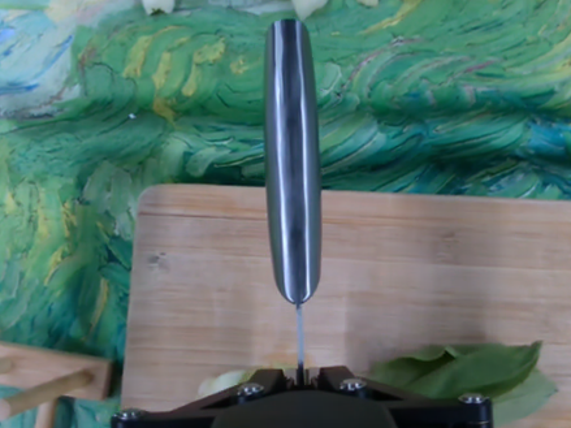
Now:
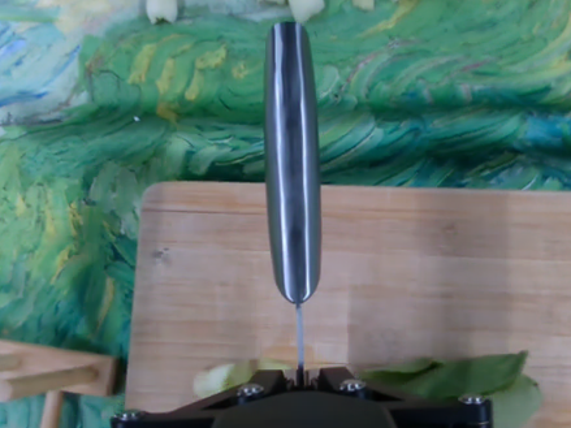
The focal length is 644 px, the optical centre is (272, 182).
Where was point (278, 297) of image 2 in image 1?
[277, 302]
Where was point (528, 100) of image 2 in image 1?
[532, 104]
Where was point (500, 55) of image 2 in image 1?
[503, 56]
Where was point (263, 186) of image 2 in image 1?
[263, 190]
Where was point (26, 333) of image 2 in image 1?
[19, 334]
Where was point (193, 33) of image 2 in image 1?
[190, 25]
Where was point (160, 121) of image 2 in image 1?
[157, 120]
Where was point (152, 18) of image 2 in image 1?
[148, 9]
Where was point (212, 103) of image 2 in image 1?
[210, 99]
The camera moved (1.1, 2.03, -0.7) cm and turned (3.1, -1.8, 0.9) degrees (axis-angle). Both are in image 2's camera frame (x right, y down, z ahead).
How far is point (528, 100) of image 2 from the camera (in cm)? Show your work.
Same point in image 1: (532, 104)
Lens distortion: small
Without the rotation = (532, 104) rotated by (-3.1, 1.8, -0.9) degrees = (553, 134)
Parallax in y = 134 - 100 = 34 px
Pixels from centre = 134 - 182 = -48 px
Depth = (focal length · move down - pixels from centre · move ahead) / parallax = (644 · 2.03 - (-48) · (-0.7)) / 34 = (1307.32 - 33.6) / 34 = 1273.72 / 34 = 37.5 cm
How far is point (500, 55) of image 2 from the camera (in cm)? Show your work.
Same point in image 1: (503, 56)
Lens distortion: small
Without the rotation = (503, 56) rotated by (-3.1, 1.8, -0.9) degrees = (522, 87)
Parallax in y = 87 - 55 = 32 px
Pixels from centre = 87 - 182 = -95 px
Depth = (focal length · move down - pixels from centre · move ahead) / parallax = (644 · 2.03 - (-95) · (-0.7)) / 32 = (1307.32 - 66.5) / 32 = 1240.82 / 32 = 38.8 cm
